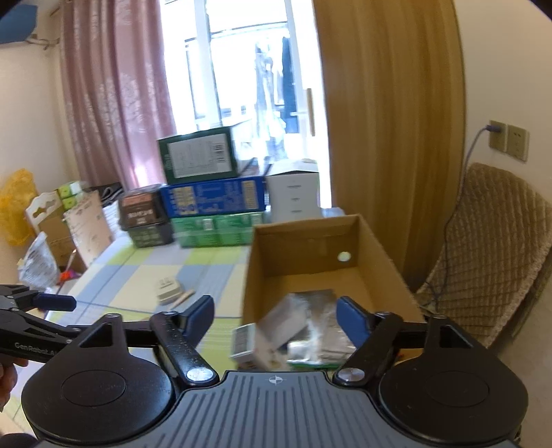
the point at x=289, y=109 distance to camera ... 6 feet
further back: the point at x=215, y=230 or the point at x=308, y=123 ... the point at x=308, y=123
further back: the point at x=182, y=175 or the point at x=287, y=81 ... the point at x=287, y=81
